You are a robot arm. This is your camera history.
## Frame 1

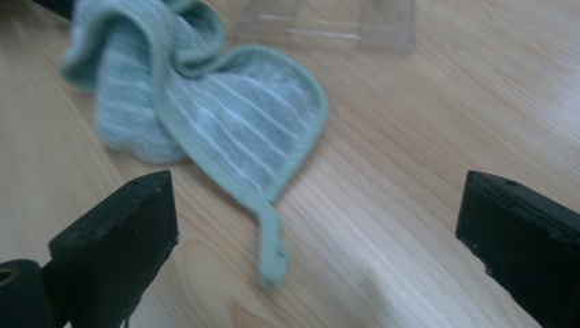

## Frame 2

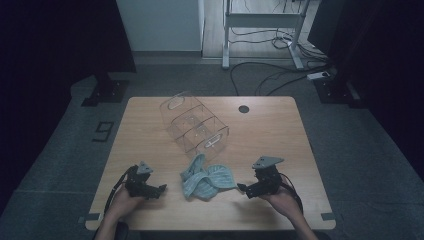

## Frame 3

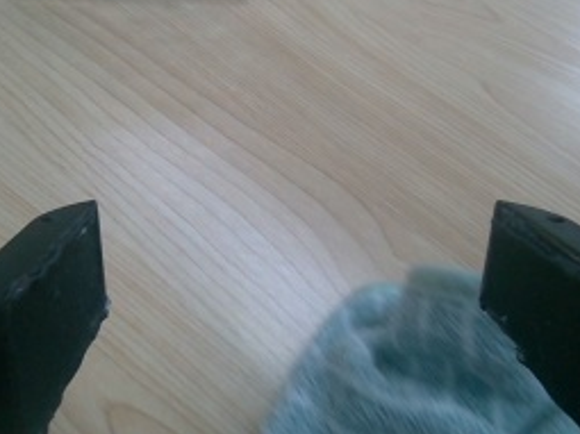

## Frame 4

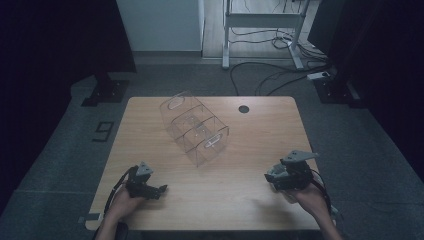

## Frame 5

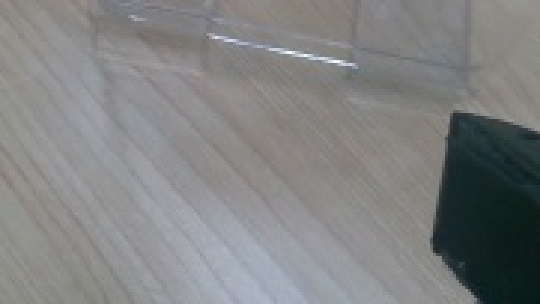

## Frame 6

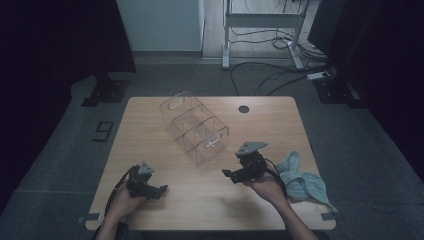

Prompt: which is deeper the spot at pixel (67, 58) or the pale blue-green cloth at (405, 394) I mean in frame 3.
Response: The spot at pixel (67, 58)

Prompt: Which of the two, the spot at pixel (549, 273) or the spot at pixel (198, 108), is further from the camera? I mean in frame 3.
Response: The spot at pixel (198, 108)

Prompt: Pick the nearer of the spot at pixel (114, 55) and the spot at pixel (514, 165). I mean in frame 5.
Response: The spot at pixel (514, 165)

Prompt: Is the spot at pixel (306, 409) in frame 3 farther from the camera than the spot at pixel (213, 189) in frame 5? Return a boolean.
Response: False

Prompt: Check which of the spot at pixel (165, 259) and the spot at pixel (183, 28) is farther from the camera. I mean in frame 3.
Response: The spot at pixel (183, 28)

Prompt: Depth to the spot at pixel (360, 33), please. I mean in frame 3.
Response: 274 mm

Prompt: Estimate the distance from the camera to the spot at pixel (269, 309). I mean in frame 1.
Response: 144 mm

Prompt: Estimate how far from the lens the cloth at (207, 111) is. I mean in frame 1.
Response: 181 mm

